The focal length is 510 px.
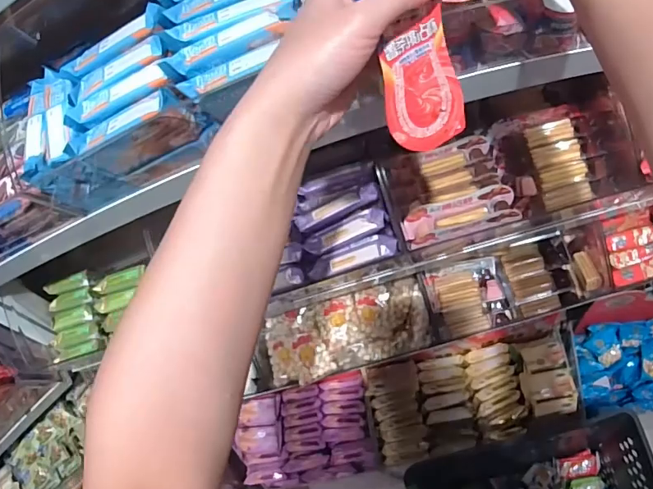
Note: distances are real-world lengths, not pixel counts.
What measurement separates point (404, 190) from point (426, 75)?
0.384 metres

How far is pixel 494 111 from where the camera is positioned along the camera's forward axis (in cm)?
69.3

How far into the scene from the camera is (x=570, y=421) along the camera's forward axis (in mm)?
962

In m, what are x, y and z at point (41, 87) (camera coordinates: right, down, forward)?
(-0.292, -0.165, 0.436)

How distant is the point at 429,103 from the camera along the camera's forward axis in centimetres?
30.6

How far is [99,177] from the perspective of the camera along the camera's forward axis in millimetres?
452

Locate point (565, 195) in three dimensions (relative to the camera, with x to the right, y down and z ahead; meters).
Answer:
(0.300, -0.068, 0.589)

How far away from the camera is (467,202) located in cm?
60.6

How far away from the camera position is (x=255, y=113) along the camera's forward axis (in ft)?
0.824

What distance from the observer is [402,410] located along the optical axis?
111.9 cm

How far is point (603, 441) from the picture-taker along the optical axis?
1.011 m

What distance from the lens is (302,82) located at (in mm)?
249

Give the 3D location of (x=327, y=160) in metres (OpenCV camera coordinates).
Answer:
(0.000, -0.113, 0.671)
